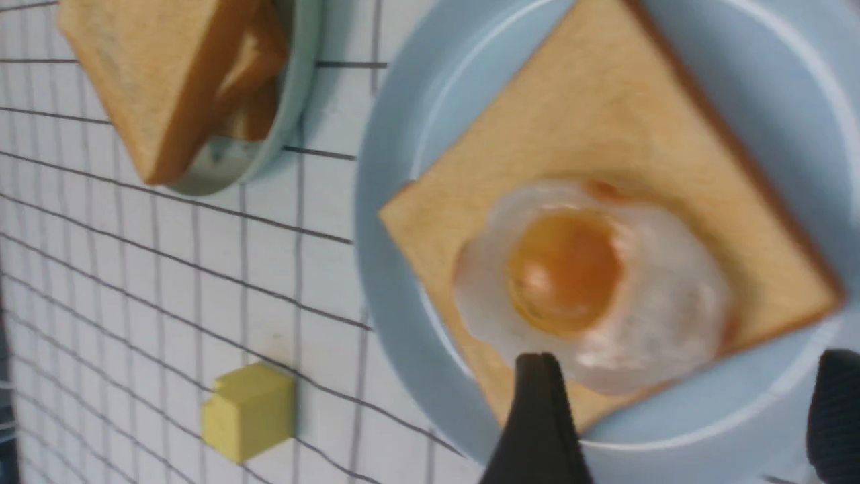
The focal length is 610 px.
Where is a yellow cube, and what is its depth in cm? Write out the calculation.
Pixel: (249, 409)
Edge pixels: (202, 435), (293, 386)
Apparent size = sqrt((293 - 202)**2 + (435 - 386)**2) = 103 px
Real size ~ 5.7 cm
Distance from the camera = focal length * real size / apparent size = 610 * 5.7 / 103 = 33.8 cm
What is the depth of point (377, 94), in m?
0.238
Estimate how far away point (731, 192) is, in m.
0.165
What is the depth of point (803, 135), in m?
0.163
